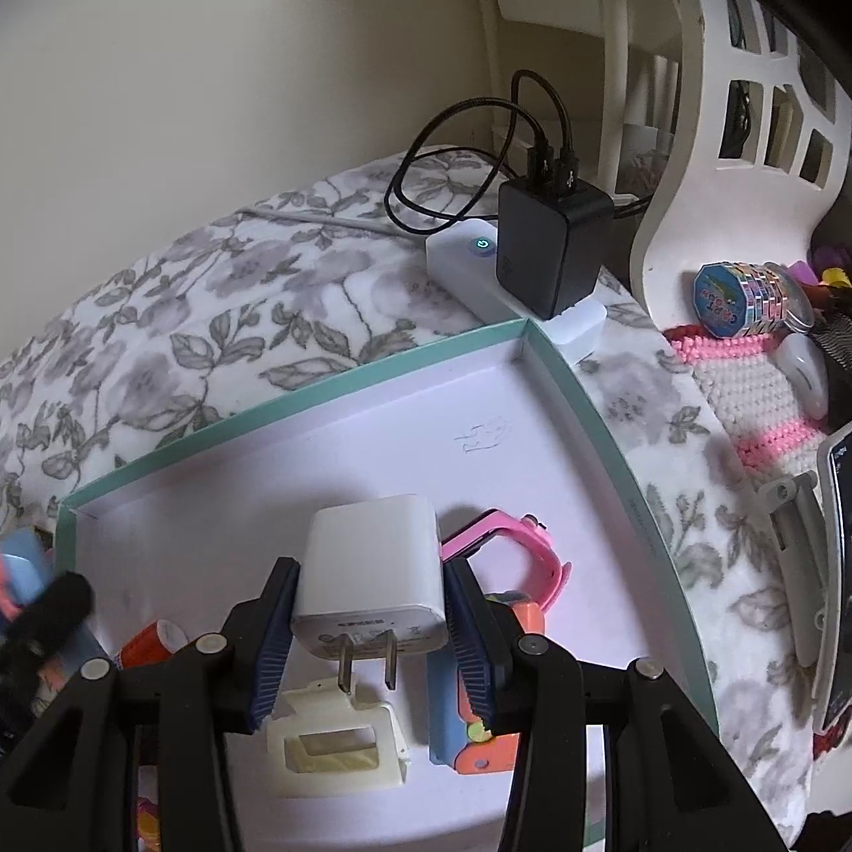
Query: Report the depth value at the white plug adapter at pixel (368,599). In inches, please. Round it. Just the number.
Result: 4
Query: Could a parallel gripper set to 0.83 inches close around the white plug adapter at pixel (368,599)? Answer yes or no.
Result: no
